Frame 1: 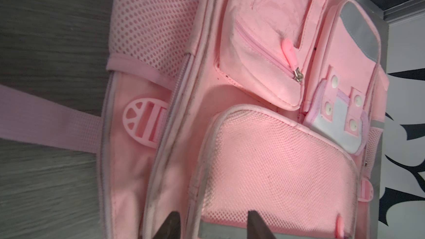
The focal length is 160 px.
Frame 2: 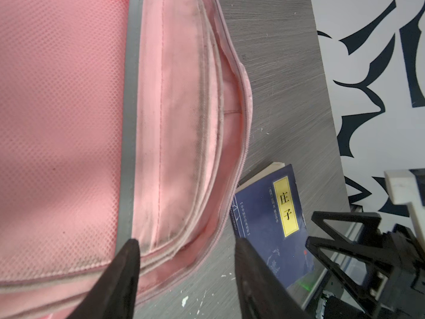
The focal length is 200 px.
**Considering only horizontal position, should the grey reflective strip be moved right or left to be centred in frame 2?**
right

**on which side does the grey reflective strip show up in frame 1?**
right

